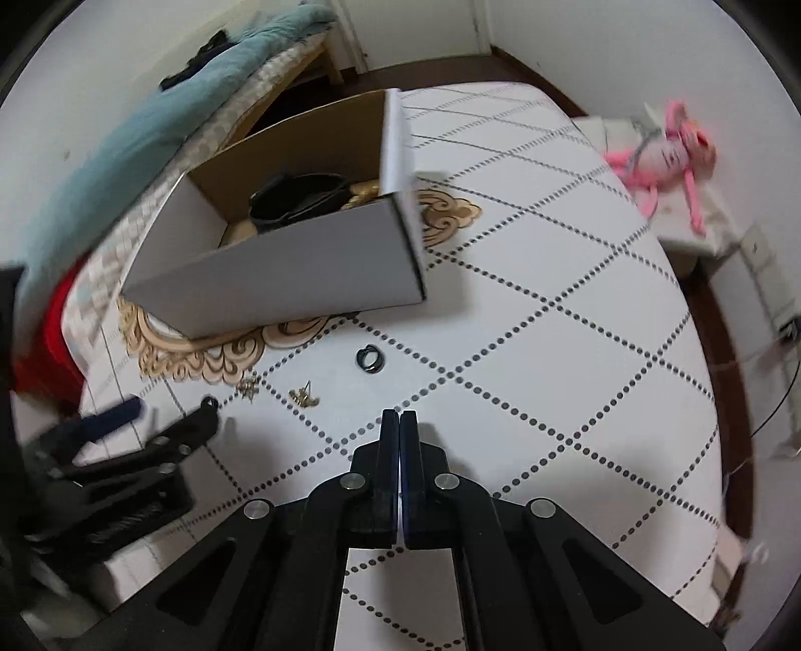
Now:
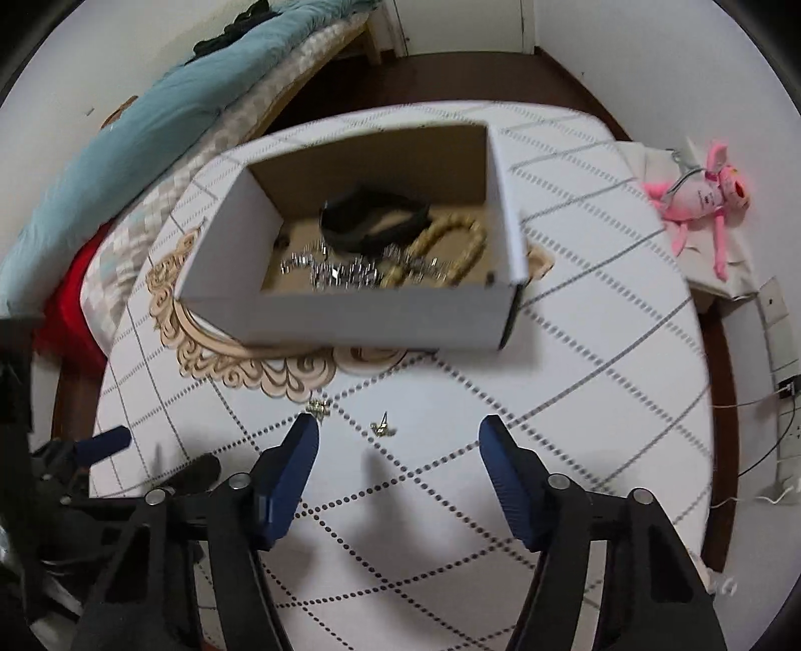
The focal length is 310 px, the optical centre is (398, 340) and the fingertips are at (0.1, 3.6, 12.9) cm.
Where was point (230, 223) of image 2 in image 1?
[171, 222]
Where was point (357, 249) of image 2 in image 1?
[278, 226]
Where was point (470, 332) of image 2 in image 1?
[379, 278]
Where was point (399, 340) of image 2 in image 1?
[316, 301]
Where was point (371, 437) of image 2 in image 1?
[296, 410]
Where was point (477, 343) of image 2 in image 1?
[394, 293]
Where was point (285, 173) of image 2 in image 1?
[219, 174]
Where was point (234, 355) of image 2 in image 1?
[182, 351]
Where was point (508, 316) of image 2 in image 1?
[408, 248]
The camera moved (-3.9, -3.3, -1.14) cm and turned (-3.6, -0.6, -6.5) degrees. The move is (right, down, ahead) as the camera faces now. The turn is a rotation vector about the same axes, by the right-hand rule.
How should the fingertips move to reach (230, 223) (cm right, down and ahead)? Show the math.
Match in image 1: (171, 222)
Lens distortion: too large to triangulate
Estimated depth: about 17.6 cm
Right of the camera: about -11.4 cm
Down from the camera: about -7.9 cm
Offset = (right, down, depth) - fingertips = (-11.4, -7.9, 17.6) - (0.1, 3.6, 12.9) = (-11.5, -11.5, 4.7) cm
Is that point where the fingertips would close? no
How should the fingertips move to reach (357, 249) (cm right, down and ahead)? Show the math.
Match in image 1: (278, 226)
Lens distortion: too large to triangulate
Estimated depth: about 19.1 cm
Right of the camera: about -2.6 cm
Down from the camera: about -5.8 cm
Offset = (right, down, depth) - fingertips = (-2.6, -5.8, 19.1) - (0.1, 3.6, 12.9) = (-2.7, -9.4, 6.2) cm
Is that point where the fingertips would close? no
